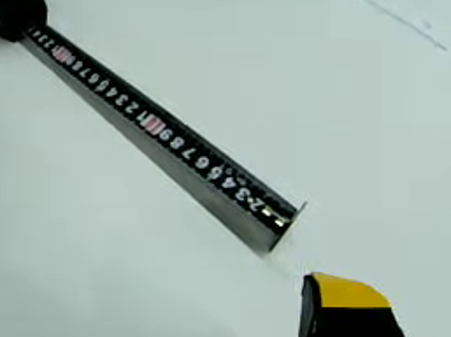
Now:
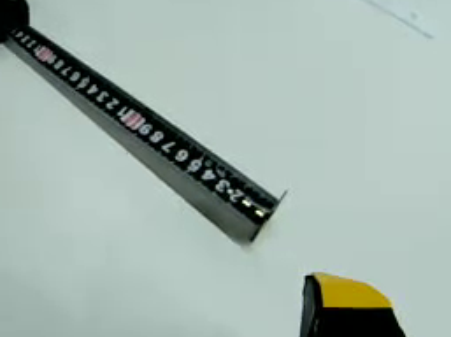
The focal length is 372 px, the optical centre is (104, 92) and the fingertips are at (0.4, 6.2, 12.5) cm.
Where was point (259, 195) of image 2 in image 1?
[279, 205]
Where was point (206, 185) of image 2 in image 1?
[226, 193]
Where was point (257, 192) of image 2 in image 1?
[276, 201]
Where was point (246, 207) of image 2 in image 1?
[266, 217]
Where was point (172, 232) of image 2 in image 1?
[191, 239]
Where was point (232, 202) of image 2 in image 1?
[252, 211]
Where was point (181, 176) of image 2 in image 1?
[201, 183]
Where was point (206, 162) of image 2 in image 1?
[226, 170]
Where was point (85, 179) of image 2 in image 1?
[103, 184]
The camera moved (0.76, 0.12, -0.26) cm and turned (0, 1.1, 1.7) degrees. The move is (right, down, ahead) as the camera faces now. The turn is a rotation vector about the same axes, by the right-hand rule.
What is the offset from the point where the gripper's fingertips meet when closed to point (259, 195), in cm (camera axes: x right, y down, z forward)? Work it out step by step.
Match in image 1: (279, 205)
Lens distortion: too large to triangulate
Depth by eye: about 17.7 cm
Right of the camera: about 8.1 cm
Down from the camera: about 5.4 cm
Offset = (right, down, depth) - fingertips = (8.1, 5.4, 17.7) - (0.4, 6.2, 12.5) = (7.7, -0.8, 5.2) cm
Would closing now pinch that exact spot? no
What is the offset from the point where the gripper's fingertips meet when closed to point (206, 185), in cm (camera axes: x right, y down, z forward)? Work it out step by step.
Match in image 1: (226, 193)
Lens distortion: too large to triangulate
Depth by eye: about 18.9 cm
Right of the camera: about 5.4 cm
Down from the camera: about 4.9 cm
Offset = (right, down, depth) - fingertips = (5.4, 4.9, 18.9) - (0.4, 6.2, 12.5) = (5.0, -1.3, 6.4) cm
Would closing now pinch that exact spot? no
